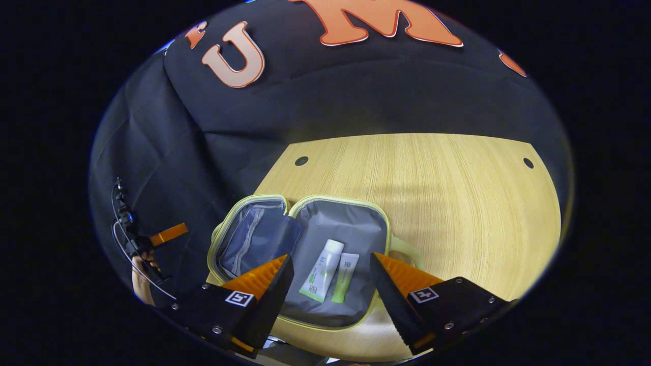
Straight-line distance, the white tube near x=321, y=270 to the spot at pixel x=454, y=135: 60.0cm.
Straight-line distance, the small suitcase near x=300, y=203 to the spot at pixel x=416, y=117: 42.8cm.
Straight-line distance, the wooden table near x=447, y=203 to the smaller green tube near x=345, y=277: 28.0cm.
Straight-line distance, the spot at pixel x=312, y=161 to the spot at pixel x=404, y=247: 42.4cm.
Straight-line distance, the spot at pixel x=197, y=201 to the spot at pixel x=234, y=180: 32.4cm.
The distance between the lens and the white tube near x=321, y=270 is 25.2cm.
